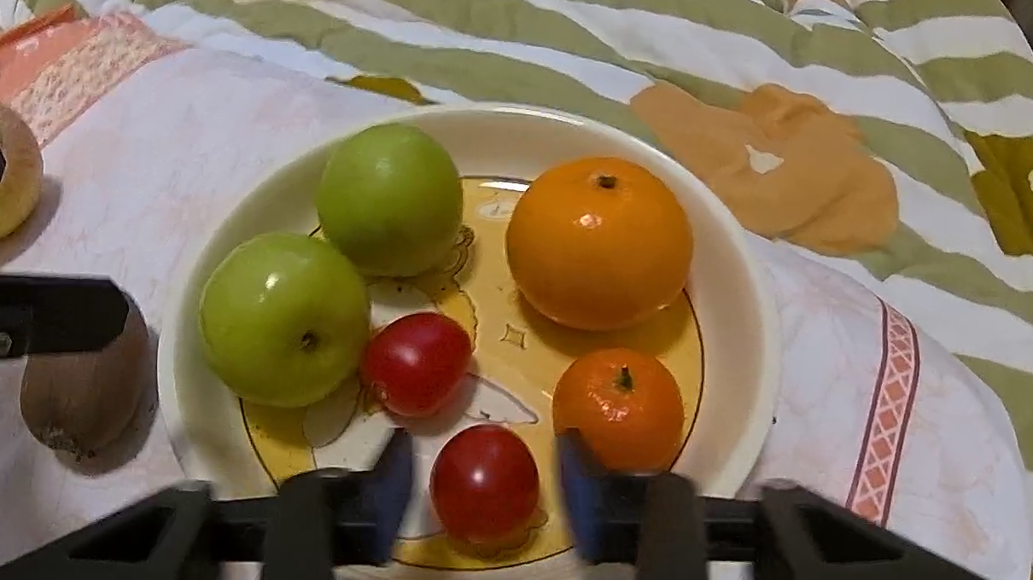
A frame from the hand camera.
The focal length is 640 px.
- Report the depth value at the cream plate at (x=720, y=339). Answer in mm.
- about 205 millimeters
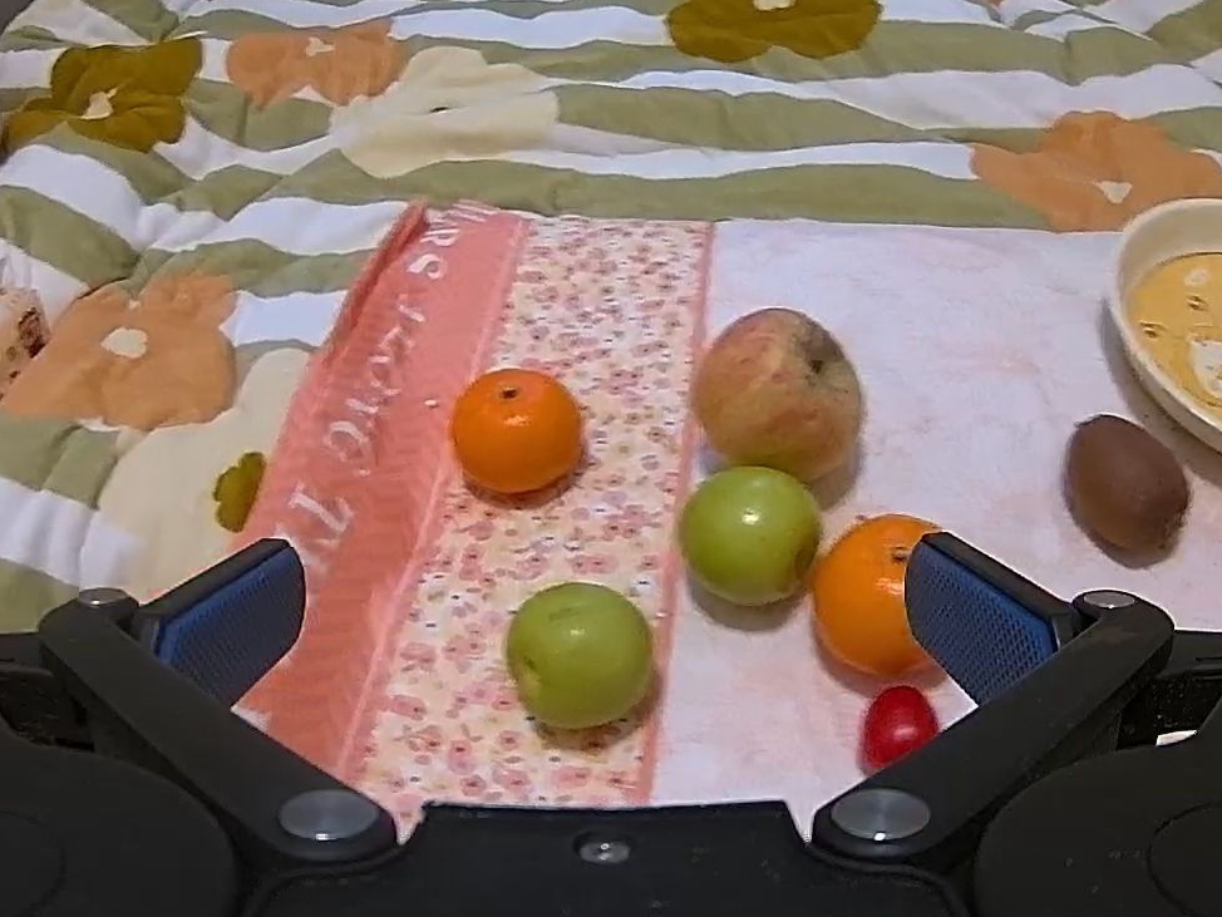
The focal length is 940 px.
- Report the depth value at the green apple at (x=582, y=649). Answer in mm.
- about 312 millimeters
